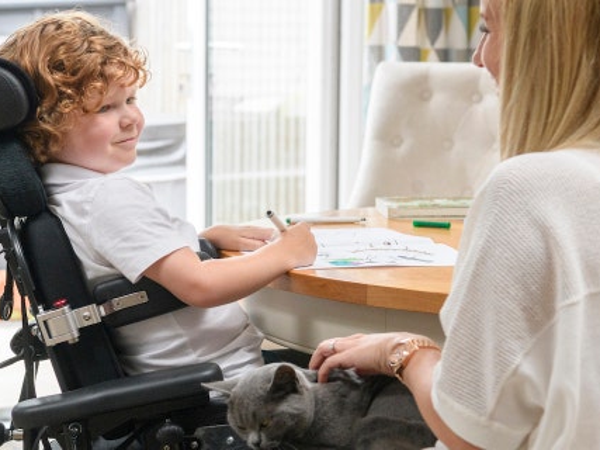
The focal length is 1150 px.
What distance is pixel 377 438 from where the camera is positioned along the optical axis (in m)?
1.39

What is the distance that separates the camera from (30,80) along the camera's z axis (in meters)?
1.60

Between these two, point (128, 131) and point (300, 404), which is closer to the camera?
point (300, 404)

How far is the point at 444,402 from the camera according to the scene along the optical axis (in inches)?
41.8

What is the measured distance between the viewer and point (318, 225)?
2327 millimetres

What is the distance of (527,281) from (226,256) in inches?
41.4

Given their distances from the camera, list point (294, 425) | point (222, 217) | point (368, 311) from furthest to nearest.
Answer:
point (222, 217)
point (368, 311)
point (294, 425)

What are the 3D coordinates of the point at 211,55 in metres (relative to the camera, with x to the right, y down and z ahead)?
(-0.29, -0.56, 3.76)

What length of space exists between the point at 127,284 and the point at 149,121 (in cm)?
212

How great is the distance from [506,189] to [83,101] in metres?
0.92

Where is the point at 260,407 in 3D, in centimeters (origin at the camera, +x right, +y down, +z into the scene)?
(-5, 23, 144)

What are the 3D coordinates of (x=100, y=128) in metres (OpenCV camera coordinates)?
(-0.32, -0.15, 1.81)

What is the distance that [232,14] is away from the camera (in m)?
3.77

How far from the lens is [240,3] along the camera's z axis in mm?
3787

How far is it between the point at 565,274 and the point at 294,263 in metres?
0.80

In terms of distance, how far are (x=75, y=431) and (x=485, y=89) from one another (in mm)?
1954

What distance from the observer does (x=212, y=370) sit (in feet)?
5.12

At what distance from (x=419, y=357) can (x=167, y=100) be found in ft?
8.38

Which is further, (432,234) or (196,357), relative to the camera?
(432,234)

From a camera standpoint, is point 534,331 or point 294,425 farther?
point 294,425

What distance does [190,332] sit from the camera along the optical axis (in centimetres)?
176

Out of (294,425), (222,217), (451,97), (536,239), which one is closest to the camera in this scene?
(536,239)

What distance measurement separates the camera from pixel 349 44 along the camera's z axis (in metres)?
3.90
